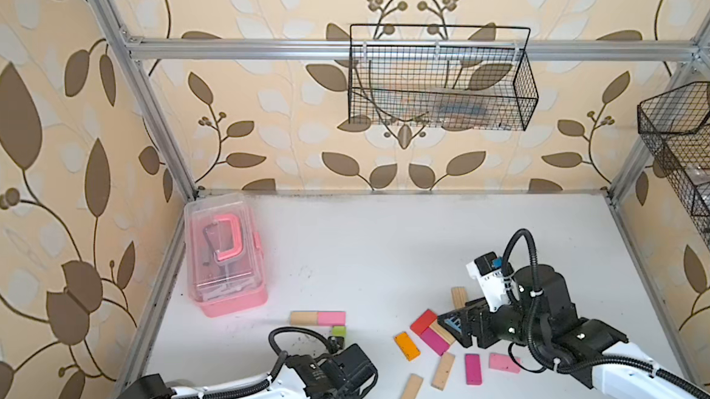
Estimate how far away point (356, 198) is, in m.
1.227
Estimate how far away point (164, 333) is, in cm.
98.2
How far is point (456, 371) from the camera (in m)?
0.910
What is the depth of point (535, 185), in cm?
125.4
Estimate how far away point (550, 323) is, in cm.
62.1
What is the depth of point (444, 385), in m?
0.896
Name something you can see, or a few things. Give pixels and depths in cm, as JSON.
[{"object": "orange block", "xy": [410, 351], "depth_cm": 93.2}, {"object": "natural wood block", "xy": [413, 384], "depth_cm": 89.0}, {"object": "natural wood block upright", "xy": [445, 363], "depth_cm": 91.7}, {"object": "pink plastic storage box", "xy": [225, 249], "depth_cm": 96.0}, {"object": "red block", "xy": [419, 325], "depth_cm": 96.8}]
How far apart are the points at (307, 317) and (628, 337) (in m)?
0.627
